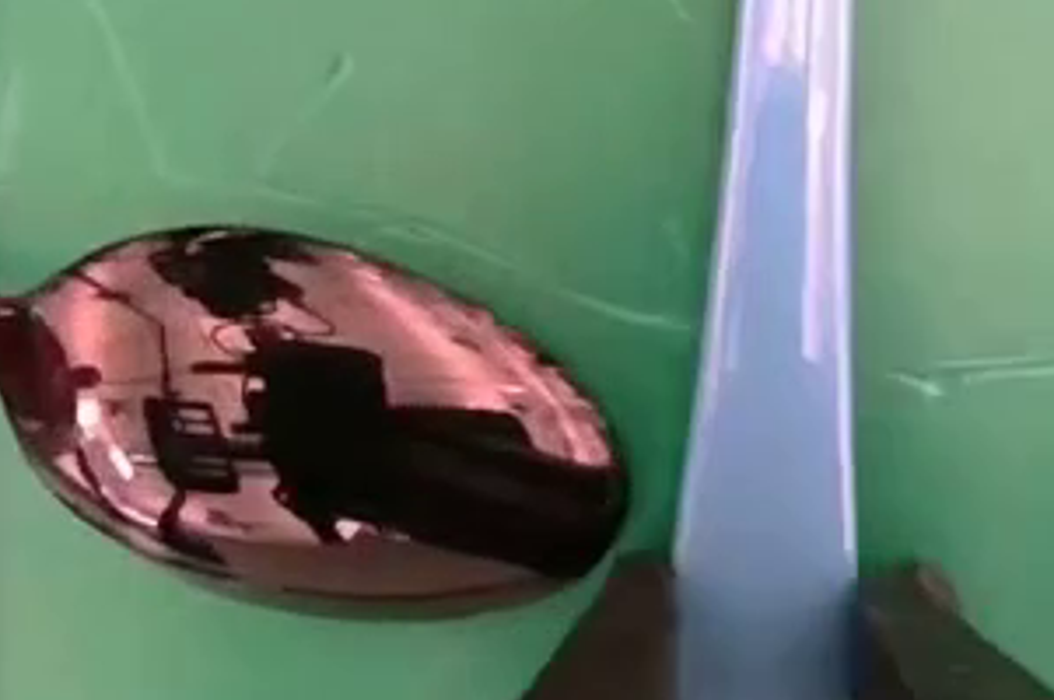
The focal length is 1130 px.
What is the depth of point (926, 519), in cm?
9.2
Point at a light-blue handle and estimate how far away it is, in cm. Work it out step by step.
Location: (761, 547)
Endpoints: (706, 340), (849, 341)
Apparent size = √((849 − 706)² + (341 − 340)²) = 143 px
Physical size ≈ 1.2 cm
Distance from the camera = focal length × physical size / apparent size = 1130 × 1.2 / 143 = 9.5 cm
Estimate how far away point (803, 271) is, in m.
0.09
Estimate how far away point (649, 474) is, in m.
0.10
